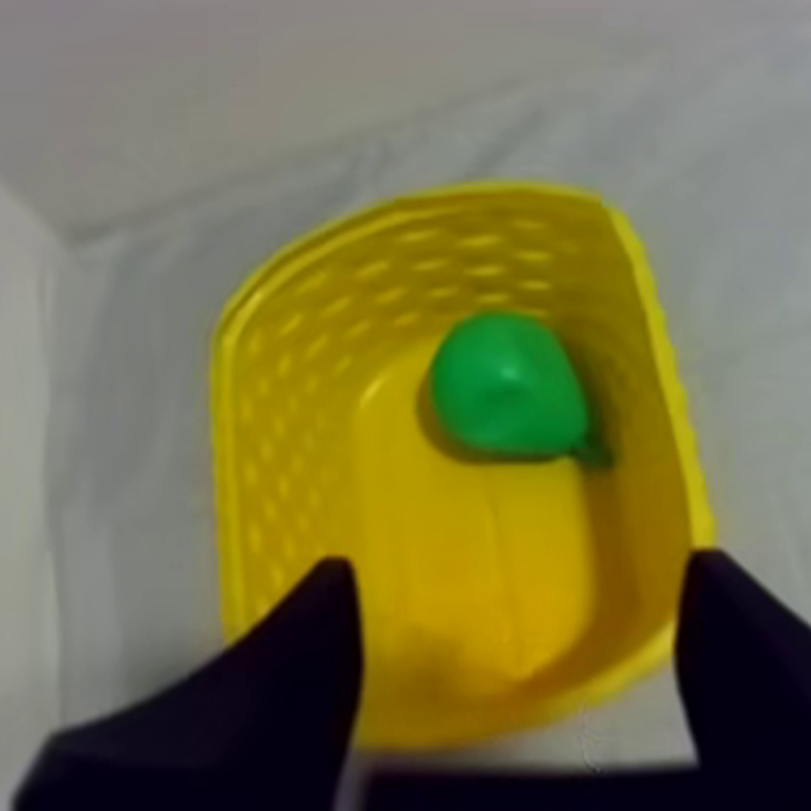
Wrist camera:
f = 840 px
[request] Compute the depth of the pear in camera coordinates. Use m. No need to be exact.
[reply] 0.40 meters
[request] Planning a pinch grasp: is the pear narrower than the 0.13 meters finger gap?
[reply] Yes
